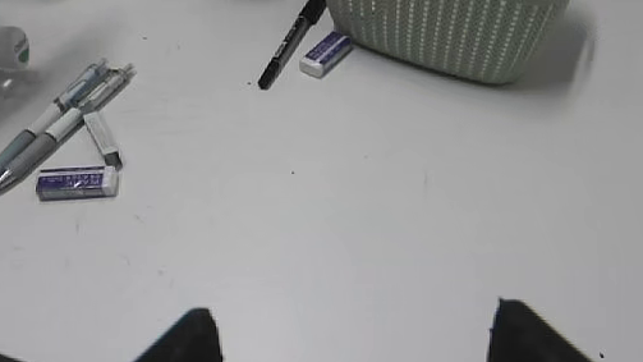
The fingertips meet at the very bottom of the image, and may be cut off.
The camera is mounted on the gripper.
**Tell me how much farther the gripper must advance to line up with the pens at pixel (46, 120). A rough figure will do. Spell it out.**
thirty-six centimetres

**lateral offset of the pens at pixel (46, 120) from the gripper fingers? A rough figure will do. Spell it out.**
left by twenty-two centimetres

